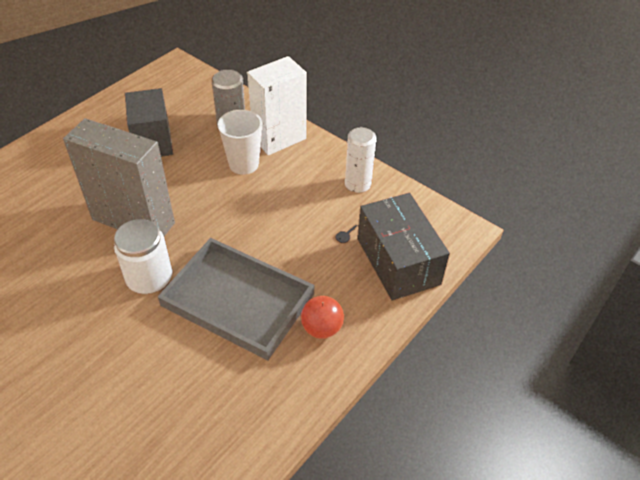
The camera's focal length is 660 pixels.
Calculate the distance from the can at x=227, y=92 to the spot at x=587, y=17. Give it in feet. Use a full sentence.
The segment joining the can at x=227, y=92 and the spot at x=587, y=17 has a length of 9.3 feet.
What's the as-the-crow-flies distance from the jar at x=142, y=256 to the tray at x=237, y=297? Give it in feet. Use a full sentence.
The tray at x=237, y=297 lies at a distance from the jar at x=142, y=256 of about 0.6 feet.
Need depth of the jar at x=142, y=256 from the camera. Give it in feet. Use a full sentence.
In this image, the depth of the jar at x=142, y=256 is roughly 3.6 feet.
Which has more distance from the camera: the box at x=402, y=246 or the can at x=227, y=92? Use a full sentence.
Of the pair the can at x=227, y=92 and the box at x=402, y=246, the one farther out is the can.
